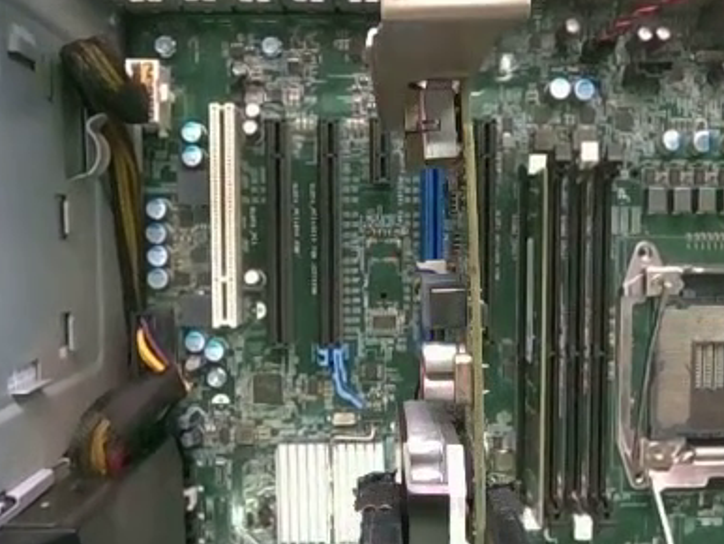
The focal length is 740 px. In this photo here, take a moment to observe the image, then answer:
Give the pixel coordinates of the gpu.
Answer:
(428, 29)

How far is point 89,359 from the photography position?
0.854ft

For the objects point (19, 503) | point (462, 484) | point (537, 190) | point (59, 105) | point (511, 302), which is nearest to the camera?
point (462, 484)

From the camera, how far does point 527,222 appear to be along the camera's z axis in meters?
0.291

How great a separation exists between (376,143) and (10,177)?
0.135 m

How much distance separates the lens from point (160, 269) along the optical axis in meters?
0.292

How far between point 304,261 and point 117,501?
11.9cm

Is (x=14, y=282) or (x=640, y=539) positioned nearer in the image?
(x=14, y=282)

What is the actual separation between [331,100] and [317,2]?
0.037 meters

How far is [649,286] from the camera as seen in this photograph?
292 millimetres

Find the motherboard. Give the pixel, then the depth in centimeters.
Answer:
(359, 276), 29.8 centimeters

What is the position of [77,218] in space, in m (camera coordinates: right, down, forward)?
(-0.095, -0.018, 0.251)

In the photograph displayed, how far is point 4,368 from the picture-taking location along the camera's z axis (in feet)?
0.656

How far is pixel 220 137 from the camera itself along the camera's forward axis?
0.283m

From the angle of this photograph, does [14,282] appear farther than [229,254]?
No

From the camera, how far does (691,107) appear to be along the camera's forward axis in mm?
294

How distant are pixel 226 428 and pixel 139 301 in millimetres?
62

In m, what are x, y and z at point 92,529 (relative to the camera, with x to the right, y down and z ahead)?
(-0.071, 0.068, 0.196)

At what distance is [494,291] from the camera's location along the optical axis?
0.974ft
